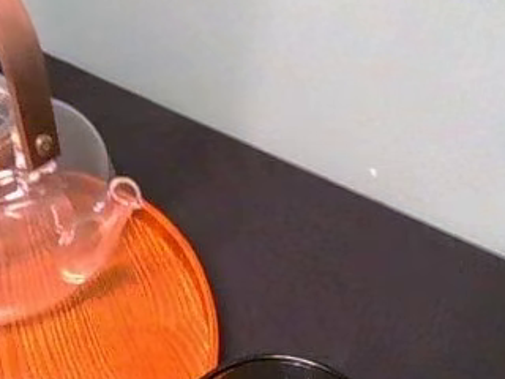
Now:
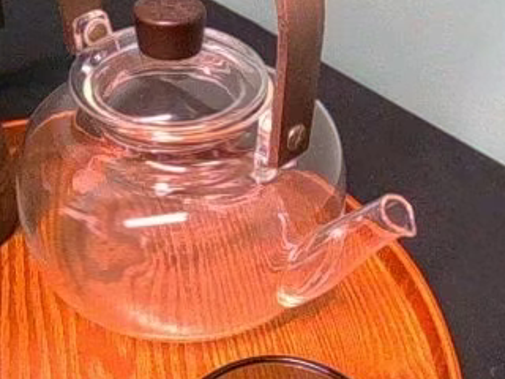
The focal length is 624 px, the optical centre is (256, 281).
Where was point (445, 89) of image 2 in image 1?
[221, 99]
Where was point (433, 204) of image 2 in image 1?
[215, 190]
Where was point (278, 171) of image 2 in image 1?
[40, 173]
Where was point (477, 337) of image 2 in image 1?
[242, 289]
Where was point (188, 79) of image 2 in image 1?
out of view
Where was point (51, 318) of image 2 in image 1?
out of view
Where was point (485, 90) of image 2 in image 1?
[248, 97]
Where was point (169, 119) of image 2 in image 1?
out of view
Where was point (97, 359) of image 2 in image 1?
out of view
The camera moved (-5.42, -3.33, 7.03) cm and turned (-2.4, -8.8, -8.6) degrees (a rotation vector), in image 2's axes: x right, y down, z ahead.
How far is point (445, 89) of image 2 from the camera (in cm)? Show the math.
Same point in image 1: (221, 99)
Lens distortion: small
Without the rotation = (221, 99) rotated by (2.4, 8.8, 8.6) degrees = (347, 73)
Shift in x = 347 - 445 = -98 px
Pixels from centre = 347 - 256 = 91 px
Depth = (focal length * move right - pixels from centre * move ahead) / shift = (624 * (-5.42) - 91 * 7.03) / (-98) = (-3382.08 - 639.73) / (-98) = -4021.81 / (-98) = 41.0 cm
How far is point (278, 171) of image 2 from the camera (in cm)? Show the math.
Same point in image 1: (40, 173)
Lens distortion: small
Without the rotation = (40, 173) rotated by (2.4, 8.8, 8.6) degrees = (161, 127)
Shift in x = 161 - 278 = -117 px
Pixels from centre = 161 - 256 = -95 px
Depth = (focal length * move right - pixels from centre * move ahead) / shift = (624 * (-5.42) - (-95) * 7.03) / (-117) = (-3382.08 - (-667.85)) / (-117) = -2714.23 / (-117) = 23.2 cm
